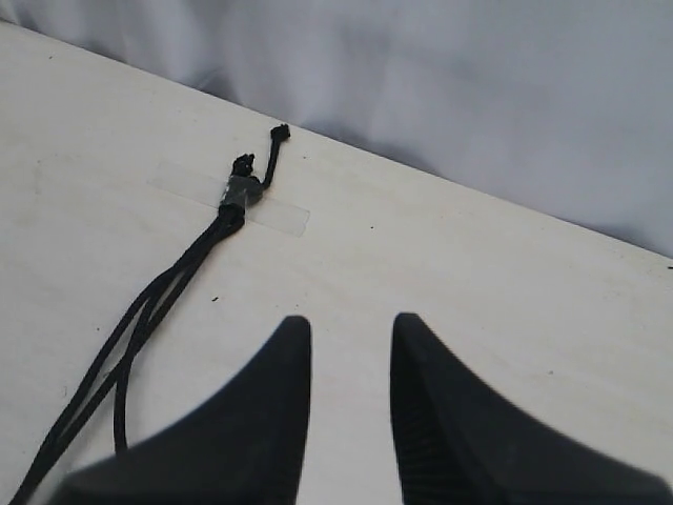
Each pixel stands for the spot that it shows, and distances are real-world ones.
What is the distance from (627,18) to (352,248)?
259 mm

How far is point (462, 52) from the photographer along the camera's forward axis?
1.370 feet

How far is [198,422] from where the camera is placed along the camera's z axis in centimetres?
7.2

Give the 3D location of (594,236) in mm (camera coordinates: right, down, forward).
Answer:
(246, 3, 496)

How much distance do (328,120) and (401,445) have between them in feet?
1.440

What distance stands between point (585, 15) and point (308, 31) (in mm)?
216

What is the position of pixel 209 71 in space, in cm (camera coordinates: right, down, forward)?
(-12.6, -16.2, 52.2)

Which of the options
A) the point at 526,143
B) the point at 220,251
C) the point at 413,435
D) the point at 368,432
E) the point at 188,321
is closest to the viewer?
the point at 413,435

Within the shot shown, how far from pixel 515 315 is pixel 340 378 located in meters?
0.159

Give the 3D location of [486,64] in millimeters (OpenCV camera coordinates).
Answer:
(121, -135, 418)

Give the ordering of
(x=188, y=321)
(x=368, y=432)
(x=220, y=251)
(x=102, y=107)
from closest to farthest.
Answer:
(x=368, y=432) → (x=188, y=321) → (x=220, y=251) → (x=102, y=107)

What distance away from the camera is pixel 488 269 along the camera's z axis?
1.481 feet

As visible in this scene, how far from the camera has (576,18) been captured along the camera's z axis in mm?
370

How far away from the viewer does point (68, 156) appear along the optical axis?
0.457 metres

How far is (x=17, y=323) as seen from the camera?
14.11 inches

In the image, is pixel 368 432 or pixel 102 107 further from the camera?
pixel 102 107

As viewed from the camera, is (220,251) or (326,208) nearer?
(220,251)

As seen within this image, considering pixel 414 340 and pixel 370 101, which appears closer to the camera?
pixel 414 340

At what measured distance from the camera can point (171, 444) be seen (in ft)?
0.212

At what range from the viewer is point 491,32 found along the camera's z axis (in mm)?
398

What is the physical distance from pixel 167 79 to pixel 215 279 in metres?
0.253

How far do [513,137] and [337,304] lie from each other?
0.708 ft

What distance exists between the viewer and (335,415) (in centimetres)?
35.3
